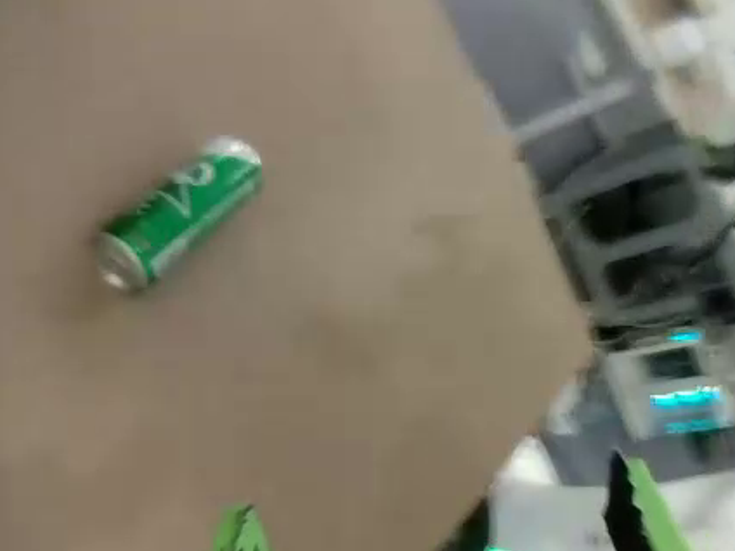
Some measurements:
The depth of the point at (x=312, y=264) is 531 mm.
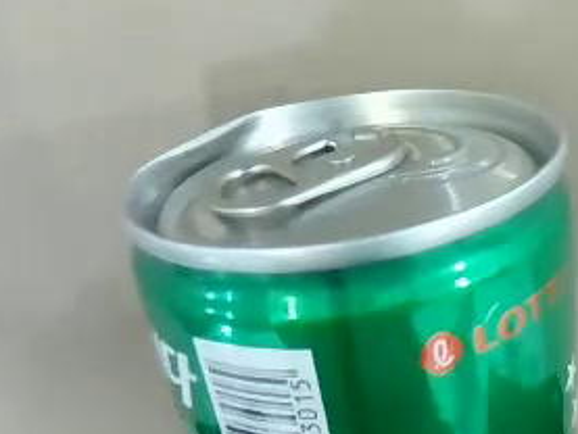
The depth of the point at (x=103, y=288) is 144 mm.
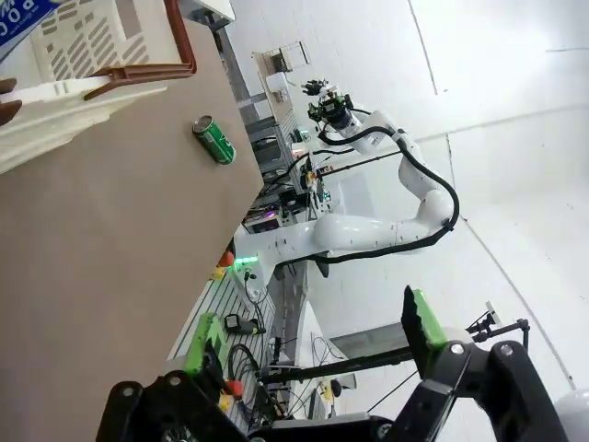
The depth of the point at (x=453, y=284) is 3388 mm.
